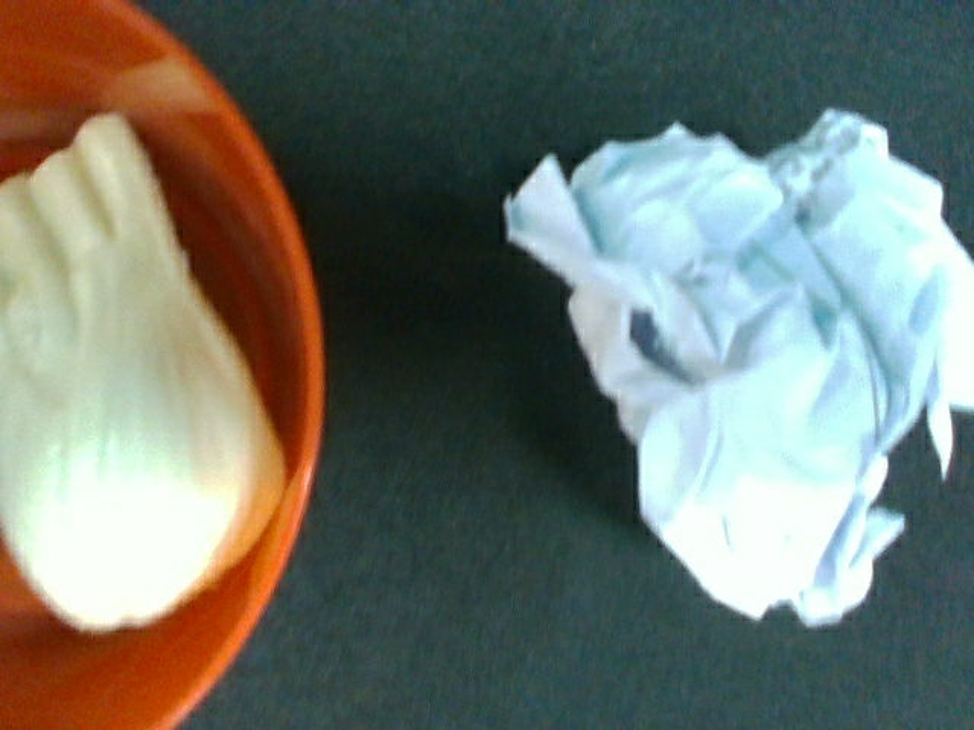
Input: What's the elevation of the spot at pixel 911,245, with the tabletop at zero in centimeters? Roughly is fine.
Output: 5 cm
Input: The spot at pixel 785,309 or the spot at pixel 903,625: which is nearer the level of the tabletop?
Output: the spot at pixel 903,625
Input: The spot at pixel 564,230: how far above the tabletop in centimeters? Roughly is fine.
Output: 4 cm
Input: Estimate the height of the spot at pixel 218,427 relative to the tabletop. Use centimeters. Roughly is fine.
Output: 3 cm
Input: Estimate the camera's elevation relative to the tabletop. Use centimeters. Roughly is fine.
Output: 17 cm
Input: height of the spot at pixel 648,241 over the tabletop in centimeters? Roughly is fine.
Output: 4 cm
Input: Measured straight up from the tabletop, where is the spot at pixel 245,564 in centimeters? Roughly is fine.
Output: 3 cm
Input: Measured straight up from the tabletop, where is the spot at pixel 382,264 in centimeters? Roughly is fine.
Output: 0 cm
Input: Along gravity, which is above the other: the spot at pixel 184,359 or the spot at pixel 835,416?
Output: the spot at pixel 835,416
